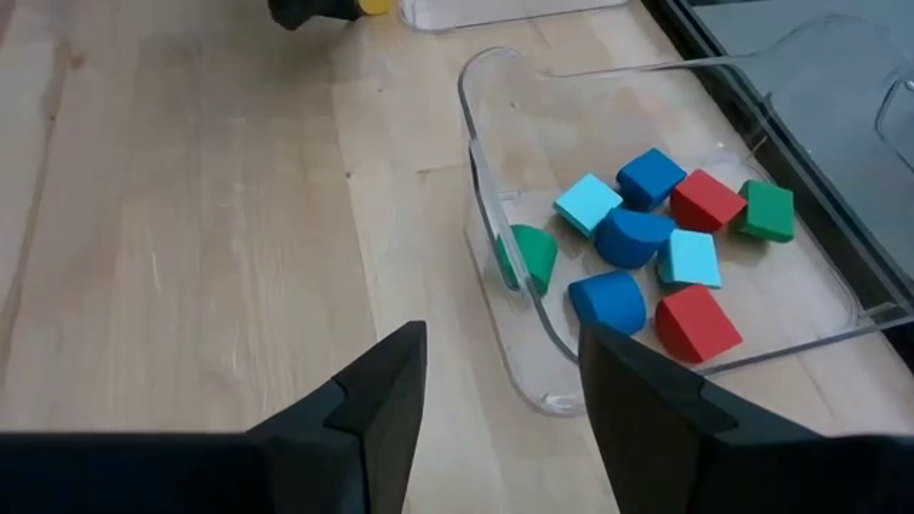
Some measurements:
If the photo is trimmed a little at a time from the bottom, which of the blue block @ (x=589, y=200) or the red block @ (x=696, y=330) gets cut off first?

the red block

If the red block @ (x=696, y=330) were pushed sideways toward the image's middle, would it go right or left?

left

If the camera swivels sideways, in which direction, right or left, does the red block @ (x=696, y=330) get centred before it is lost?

right

